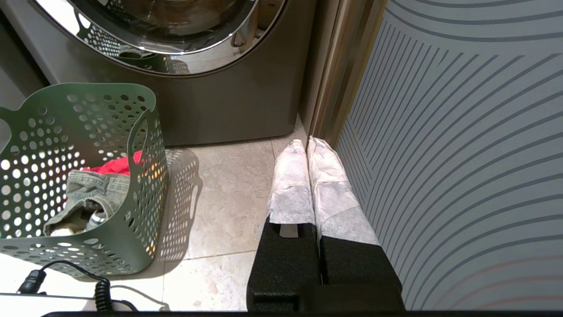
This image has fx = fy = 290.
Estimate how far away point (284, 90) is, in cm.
84.1
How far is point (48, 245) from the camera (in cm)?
46.0
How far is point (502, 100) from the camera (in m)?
0.20
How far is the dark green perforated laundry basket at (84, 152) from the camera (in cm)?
64.5
